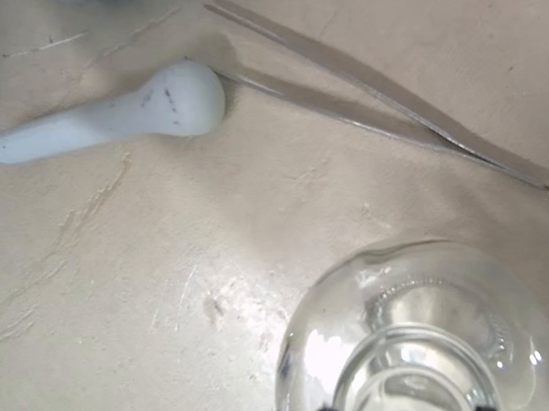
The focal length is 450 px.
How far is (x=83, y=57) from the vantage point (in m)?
0.21

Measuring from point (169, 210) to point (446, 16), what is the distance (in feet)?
0.42

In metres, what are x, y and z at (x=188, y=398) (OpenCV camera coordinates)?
(-0.030, 0.070, 0.195)

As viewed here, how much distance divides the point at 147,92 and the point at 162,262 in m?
0.06

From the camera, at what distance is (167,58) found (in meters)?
0.19

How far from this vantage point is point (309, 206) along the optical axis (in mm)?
173

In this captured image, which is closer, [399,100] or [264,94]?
[399,100]

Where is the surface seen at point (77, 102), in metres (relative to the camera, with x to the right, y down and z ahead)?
(-0.075, -0.040, 0.211)

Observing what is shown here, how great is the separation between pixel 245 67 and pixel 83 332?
0.12 m

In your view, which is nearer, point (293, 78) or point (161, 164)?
point (293, 78)

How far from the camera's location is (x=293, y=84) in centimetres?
17.4

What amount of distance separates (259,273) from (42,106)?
0.11 m

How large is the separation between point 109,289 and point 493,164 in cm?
15.7

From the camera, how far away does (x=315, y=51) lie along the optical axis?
0.17 metres

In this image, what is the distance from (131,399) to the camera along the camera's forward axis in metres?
0.20

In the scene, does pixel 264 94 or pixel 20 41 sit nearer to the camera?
pixel 264 94

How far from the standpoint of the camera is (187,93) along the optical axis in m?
0.17

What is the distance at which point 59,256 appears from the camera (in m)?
0.22

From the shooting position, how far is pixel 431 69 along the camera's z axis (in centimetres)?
15.3

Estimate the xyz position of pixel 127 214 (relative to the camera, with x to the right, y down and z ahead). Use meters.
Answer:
(-0.054, 0.003, 0.204)

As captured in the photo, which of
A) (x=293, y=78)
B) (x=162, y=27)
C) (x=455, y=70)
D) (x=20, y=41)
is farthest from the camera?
(x=20, y=41)

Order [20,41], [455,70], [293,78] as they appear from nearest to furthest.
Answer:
1. [455,70]
2. [293,78]
3. [20,41]

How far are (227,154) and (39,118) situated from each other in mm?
73
